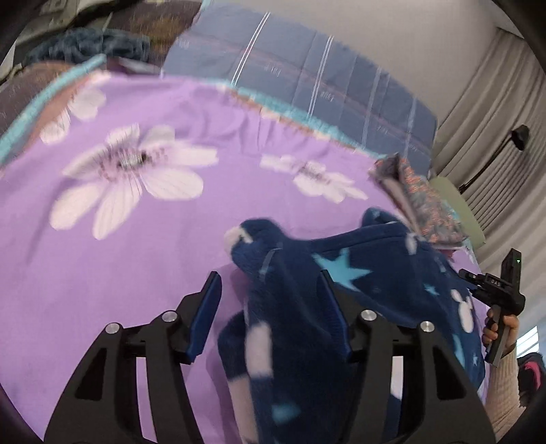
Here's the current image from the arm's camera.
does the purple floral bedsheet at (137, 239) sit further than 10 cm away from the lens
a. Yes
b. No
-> a
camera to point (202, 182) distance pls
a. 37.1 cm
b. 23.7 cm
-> b
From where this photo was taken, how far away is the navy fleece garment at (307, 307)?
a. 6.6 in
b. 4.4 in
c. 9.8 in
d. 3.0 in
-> b
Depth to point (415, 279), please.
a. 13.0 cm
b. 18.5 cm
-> b
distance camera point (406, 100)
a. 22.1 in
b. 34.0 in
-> b
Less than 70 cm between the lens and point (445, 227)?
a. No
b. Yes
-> b
